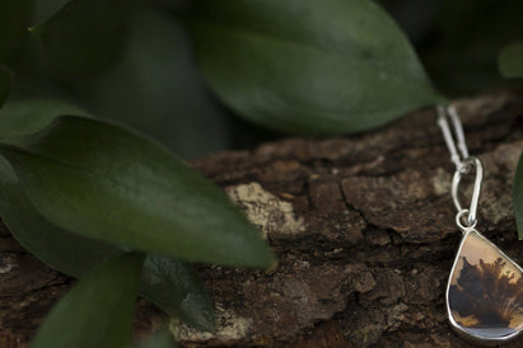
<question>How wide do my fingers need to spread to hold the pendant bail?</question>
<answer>0.005 m</answer>
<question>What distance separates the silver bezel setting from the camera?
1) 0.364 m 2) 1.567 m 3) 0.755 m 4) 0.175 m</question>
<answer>4) 0.175 m</answer>
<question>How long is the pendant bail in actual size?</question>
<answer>0.013 m</answer>
